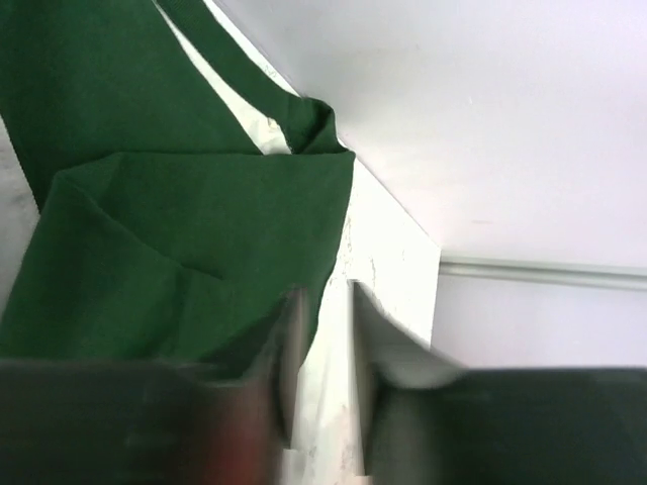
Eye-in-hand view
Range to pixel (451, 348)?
26.3 in or so.
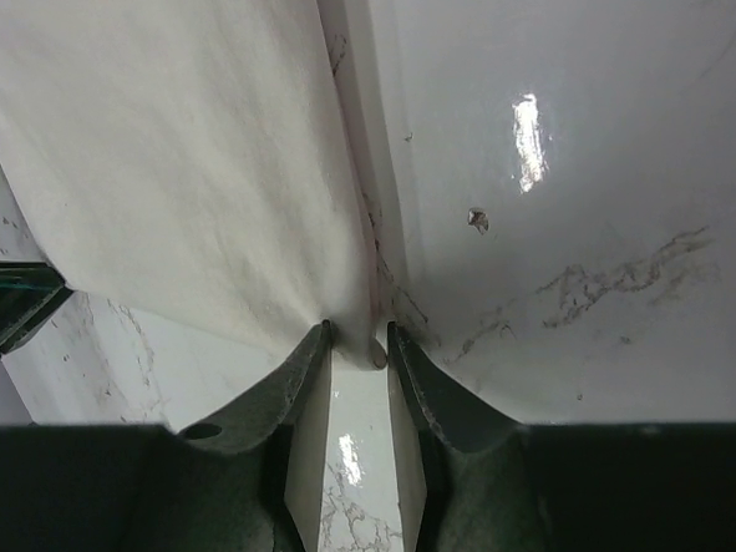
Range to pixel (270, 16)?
4.6 in or so.
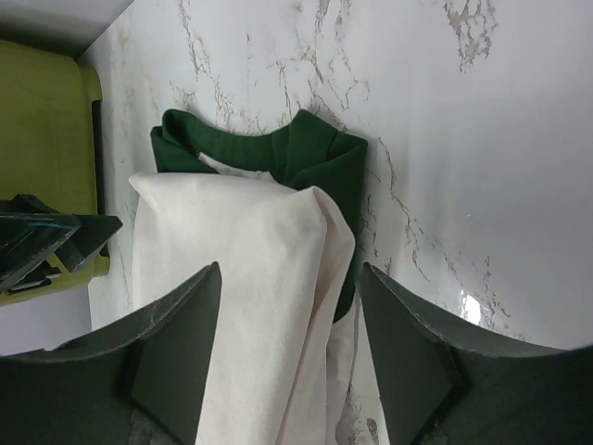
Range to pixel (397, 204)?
6.7 in or so.
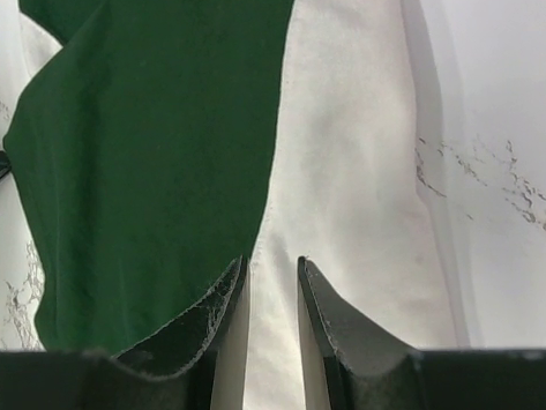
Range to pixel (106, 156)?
10.2 in or so.
